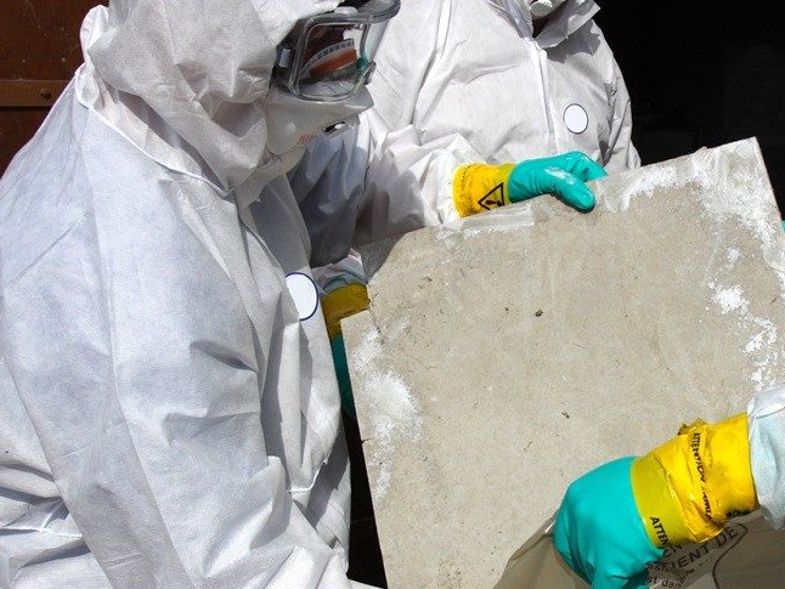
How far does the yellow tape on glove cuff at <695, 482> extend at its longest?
4.4 inches.
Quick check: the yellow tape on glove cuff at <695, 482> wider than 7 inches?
No.
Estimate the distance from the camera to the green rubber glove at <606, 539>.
40.0 inches.
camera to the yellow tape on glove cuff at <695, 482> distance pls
40.3 inches.
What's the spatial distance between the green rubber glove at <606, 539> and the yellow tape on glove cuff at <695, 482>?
3.2 inches.
